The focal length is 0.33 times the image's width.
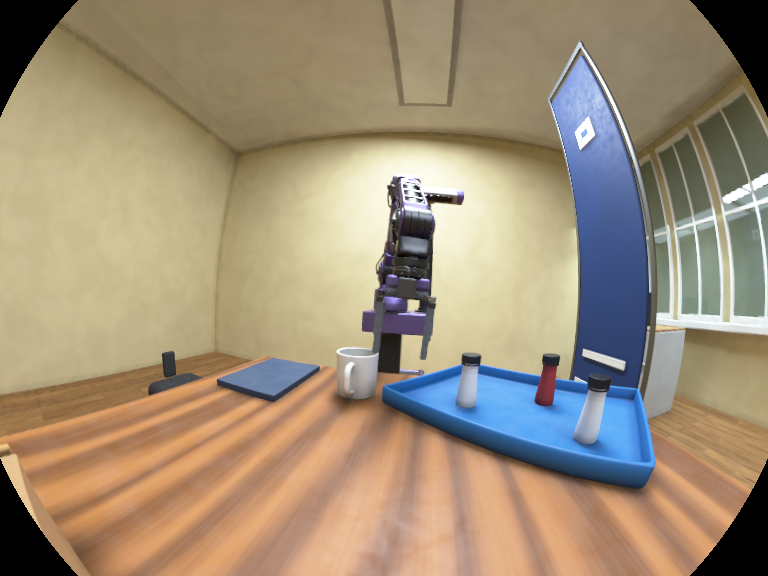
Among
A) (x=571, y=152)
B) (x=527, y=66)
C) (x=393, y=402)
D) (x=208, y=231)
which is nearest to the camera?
(x=393, y=402)

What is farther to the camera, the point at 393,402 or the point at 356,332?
the point at 356,332

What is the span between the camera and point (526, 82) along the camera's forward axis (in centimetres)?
155.8

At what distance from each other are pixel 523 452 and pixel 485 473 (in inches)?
2.13

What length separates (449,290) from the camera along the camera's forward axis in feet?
8.587

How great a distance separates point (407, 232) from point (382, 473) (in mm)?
385

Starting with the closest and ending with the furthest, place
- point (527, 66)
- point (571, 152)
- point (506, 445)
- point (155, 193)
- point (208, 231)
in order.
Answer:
point (506, 445) < point (571, 152) < point (527, 66) < point (155, 193) < point (208, 231)

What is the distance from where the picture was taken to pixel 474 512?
15.6 cm

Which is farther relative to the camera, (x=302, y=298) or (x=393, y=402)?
(x=302, y=298)

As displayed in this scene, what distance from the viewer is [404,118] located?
8.147 feet

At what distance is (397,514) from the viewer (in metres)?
0.161

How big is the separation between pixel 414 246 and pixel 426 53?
2107 mm

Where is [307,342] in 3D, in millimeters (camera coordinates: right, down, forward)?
(-889, 633, 2807)

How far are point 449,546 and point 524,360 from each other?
2866mm

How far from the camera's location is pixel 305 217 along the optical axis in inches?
113.16

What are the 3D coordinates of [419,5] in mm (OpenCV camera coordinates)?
(244, -1945, 939)

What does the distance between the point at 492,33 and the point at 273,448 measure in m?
2.541

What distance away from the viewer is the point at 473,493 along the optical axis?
0.184 metres

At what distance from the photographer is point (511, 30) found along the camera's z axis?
3.374ft

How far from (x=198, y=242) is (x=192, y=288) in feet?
1.959

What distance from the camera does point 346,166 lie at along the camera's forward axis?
2834 millimetres

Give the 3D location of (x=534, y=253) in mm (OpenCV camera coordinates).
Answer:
(1700, -390, 2498)
